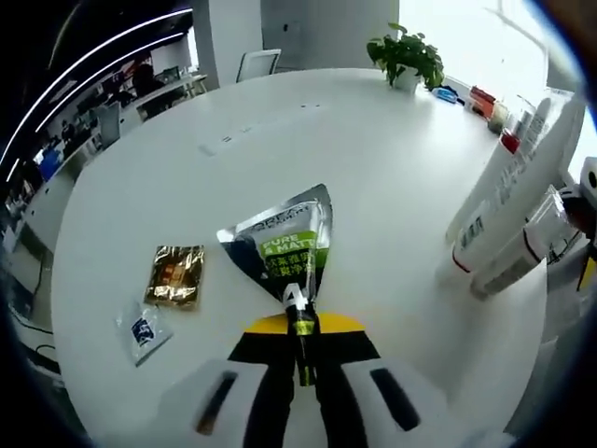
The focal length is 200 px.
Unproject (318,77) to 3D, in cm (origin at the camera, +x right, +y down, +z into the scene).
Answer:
(6.9, -62.1, 67.6)

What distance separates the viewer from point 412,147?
0.291m

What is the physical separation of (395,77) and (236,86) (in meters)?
0.680

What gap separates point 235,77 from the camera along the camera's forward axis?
196.6 cm

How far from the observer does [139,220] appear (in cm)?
19.6

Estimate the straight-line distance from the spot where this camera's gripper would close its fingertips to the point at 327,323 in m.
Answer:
0.037

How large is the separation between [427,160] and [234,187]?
11.75 inches

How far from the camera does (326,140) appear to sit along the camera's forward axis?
0.954ft

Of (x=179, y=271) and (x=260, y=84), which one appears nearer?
(x=179, y=271)

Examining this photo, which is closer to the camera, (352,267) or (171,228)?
(352,267)

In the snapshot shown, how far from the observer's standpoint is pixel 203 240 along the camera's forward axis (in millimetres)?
178

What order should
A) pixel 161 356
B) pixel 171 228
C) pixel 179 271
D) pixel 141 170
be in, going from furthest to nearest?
pixel 141 170 → pixel 171 228 → pixel 179 271 → pixel 161 356

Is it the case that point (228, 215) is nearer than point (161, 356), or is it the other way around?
point (161, 356)

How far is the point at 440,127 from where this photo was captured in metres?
0.384

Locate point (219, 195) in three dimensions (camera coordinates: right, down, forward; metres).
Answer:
(-0.098, -0.032, 0.217)

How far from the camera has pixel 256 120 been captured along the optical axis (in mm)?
353

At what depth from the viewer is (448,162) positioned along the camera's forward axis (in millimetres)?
268

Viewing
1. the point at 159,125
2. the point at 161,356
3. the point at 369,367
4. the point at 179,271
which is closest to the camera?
the point at 369,367

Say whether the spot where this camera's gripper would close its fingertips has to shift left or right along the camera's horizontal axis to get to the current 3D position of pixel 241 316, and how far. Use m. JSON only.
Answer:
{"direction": "left", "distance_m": 0.044}

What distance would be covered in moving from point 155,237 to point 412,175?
337mm

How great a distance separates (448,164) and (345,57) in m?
2.599

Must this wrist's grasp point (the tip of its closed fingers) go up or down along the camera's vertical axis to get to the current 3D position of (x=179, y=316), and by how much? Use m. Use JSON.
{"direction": "down", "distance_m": 0.029}

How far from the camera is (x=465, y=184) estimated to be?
23.3cm

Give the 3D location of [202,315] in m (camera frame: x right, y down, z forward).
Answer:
(-0.081, 0.075, 0.132)

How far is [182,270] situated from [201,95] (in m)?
0.796

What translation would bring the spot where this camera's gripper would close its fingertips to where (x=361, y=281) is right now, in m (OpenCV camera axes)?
(0.051, -0.003, 0.027)

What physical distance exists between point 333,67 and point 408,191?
109.64 inches
